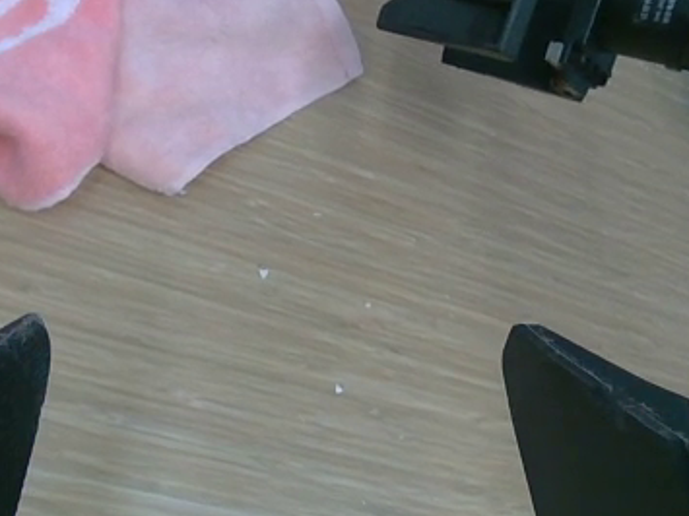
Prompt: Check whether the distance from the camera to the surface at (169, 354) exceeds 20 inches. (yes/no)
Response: no

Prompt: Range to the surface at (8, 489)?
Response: 4.9 inches

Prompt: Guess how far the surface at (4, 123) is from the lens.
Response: 13.3 inches

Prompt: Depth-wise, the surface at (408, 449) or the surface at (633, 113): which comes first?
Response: the surface at (408, 449)

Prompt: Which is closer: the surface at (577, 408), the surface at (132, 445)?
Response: the surface at (577, 408)

